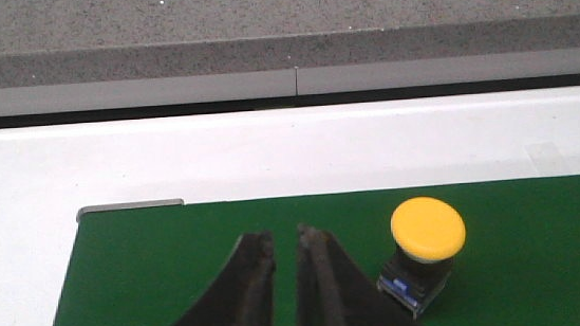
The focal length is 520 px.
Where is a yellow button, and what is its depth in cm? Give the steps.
Position in the image: (428, 229)
Edge pixels: (402, 202), (454, 254)
Size in the image = sqrt((454 - 402)^2 + (254 - 202)^2) = 74 px
Real size ≈ 3.7 cm
Distance from the camera = focal length * real size / size in the image = 520 * 3.7 / 74 = 26.0 cm
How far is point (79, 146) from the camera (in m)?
0.53
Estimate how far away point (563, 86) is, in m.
0.56
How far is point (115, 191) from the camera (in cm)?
48.3
